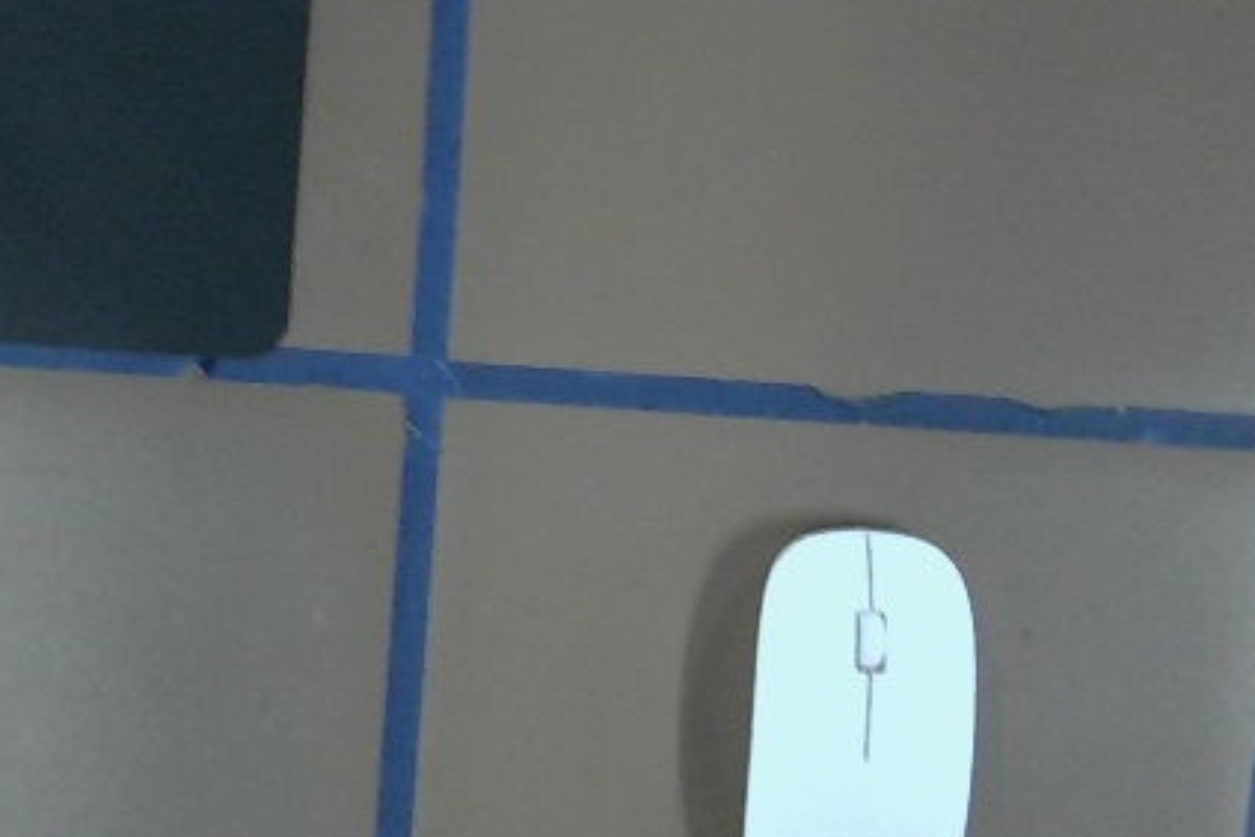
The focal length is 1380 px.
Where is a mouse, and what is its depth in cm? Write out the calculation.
Pixel: (867, 621)
Edges: (753, 730), (972, 745)
Span in the image = √((972 - 753)² + (745 - 730)²) = 220 px
Actual span ≈ 5.6 cm
Depth = focal length · actual span / span in the image = 1380 · 5.6 / 220 = 35.1 cm
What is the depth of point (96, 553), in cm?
36.1
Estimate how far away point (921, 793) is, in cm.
34.9
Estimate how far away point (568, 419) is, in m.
0.362
